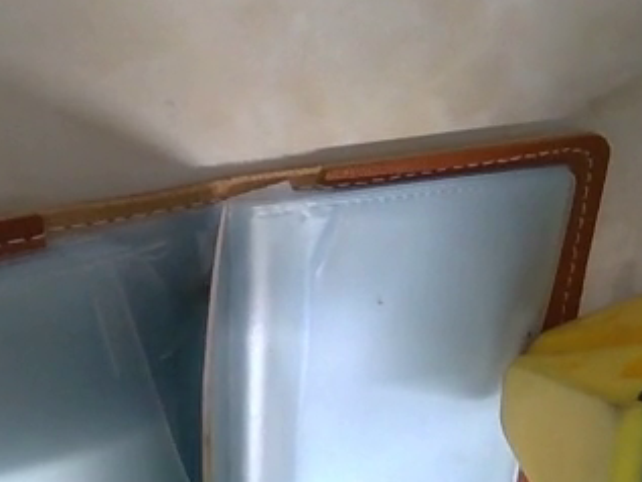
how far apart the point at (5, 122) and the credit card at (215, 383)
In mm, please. Approx. 51 mm
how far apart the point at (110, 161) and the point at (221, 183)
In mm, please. Approx. 17 mm
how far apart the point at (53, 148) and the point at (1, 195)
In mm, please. Approx. 9 mm
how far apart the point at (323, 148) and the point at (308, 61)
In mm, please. Approx. 14 mm
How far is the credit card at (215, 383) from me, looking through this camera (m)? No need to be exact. Approx. 0.12 m
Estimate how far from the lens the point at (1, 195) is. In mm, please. Approx. 102 mm
